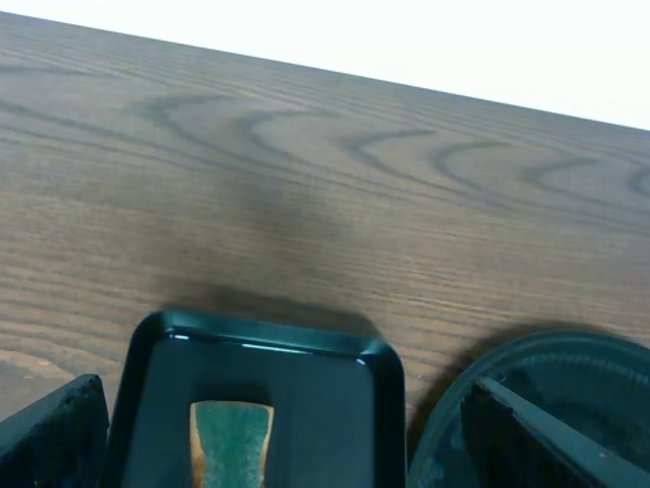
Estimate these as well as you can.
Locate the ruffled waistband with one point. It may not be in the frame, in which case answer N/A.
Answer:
N/A
What's the z-distance of the round tray at pixel (608, 373) from the camera? Tell me briefly. It may not be in the frame, in which case answer N/A.
Answer:
Estimated at 39.4 cm.
Where in the image do you see a green-and-tan sponge, and how far from the camera (in cm)? It may not be in the frame, in which case answer N/A.
Answer:
(232, 438), 27.3 cm
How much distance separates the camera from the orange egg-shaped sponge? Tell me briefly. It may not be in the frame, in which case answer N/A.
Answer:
N/A
